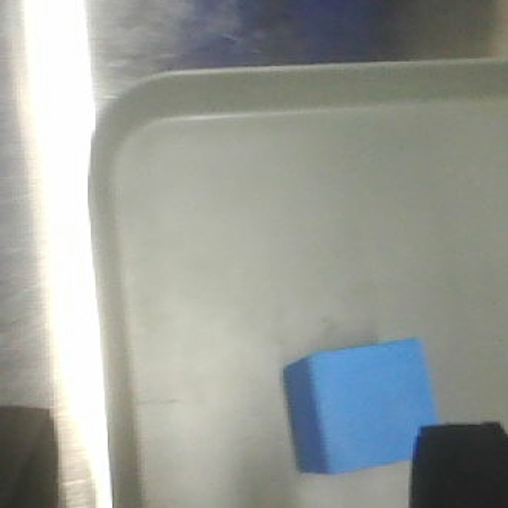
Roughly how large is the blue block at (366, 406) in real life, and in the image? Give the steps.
True span ≈ 4.7 cm
Endpoints: (289, 418), (432, 397)
Span in the image = √((432 − 289)² + (418 − 397)²) = 145 px
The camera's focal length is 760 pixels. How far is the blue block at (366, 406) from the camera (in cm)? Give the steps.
Depth = focal length × true span / span in the image = 760 × 4.7 / 145 = 24.6 cm
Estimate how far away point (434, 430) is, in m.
0.113
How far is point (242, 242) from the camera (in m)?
0.267
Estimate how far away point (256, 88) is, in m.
0.269
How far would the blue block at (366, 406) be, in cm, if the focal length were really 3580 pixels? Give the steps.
Depth = focal length × true span / span in the image = 3580 × 4.7 / 145 = 116.0 cm
